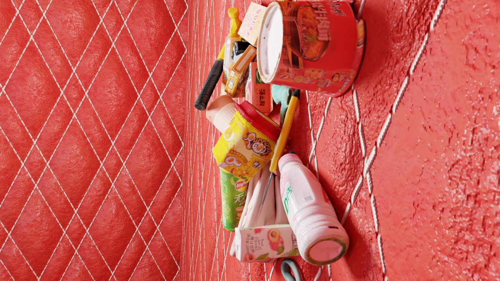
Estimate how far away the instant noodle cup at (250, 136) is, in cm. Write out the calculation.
Endpoints: (213, 123), (266, 164)
True size ≈ 13.1 cm
Size in the image = √((266 - 213)² + (164 - 123)²) = 67 px
Focal length ≈ 360 px
Distance = focal length × true size / size in the image = 360 × 13.1 / 67 = 70.4 cm
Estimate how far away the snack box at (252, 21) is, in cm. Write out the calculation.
Endpoints: (256, 3), (246, 41)
True size ≈ 9.0 cm
Size in the image = √((256 - 246)² + (41 - 3)²) = 39 px
Distance = focal length × true size / size in the image = 360 × 9.0 / 39 = 83.1 cm
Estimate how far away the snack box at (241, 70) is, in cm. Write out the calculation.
Endpoints: (249, 45), (233, 97)
True size ≈ 13.0 cm
Size in the image = √((249 - 233)² + (97 - 45)²) = 54 px
Distance = focal length × true size / size in the image = 360 × 13.0 / 54 = 86.7 cm
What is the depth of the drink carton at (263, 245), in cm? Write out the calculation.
Endpoints: (235, 245), (296, 240)
True size ≈ 10.2 cm
Size in the image = √((296 - 235)² + (245 - 240)²) = 61 px
Distance = focal length × true size / size in the image = 360 × 10.2 / 61 = 60.2 cm
